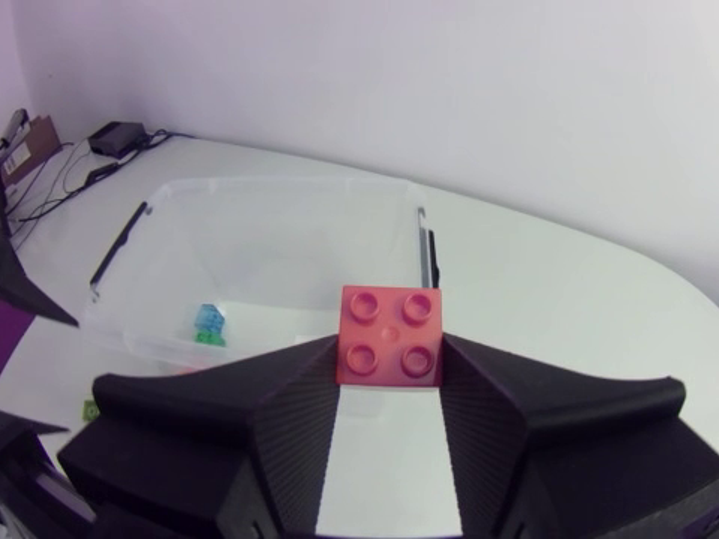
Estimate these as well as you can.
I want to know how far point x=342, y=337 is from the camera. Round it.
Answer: 10 centimetres
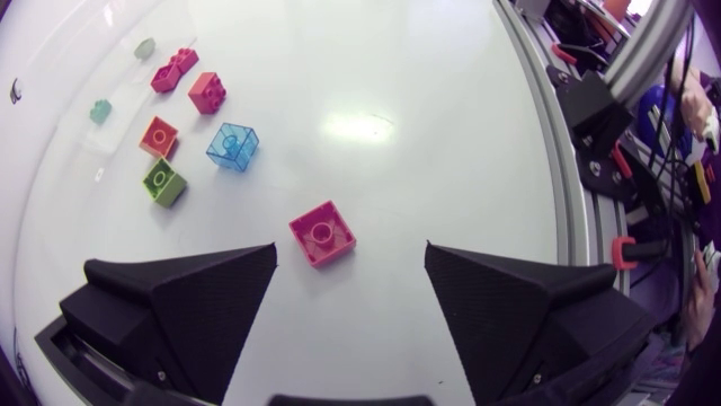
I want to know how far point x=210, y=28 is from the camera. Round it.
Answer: 31 centimetres
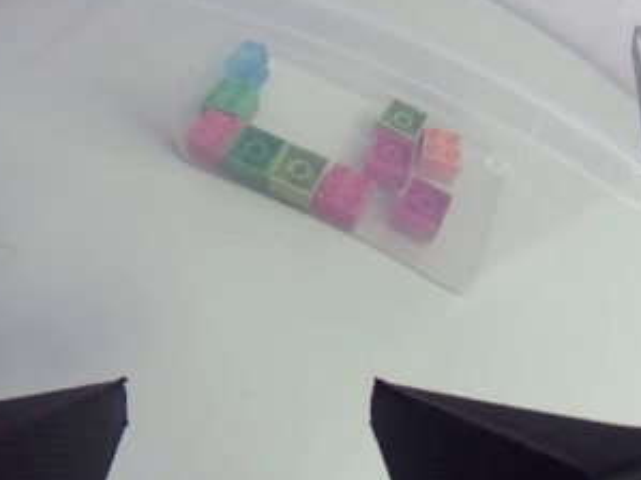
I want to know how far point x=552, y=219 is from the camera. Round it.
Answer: 20 centimetres
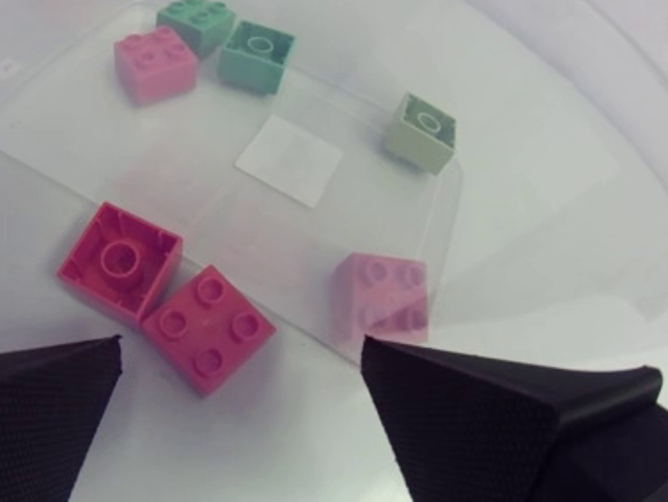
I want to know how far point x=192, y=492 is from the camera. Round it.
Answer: 11 centimetres
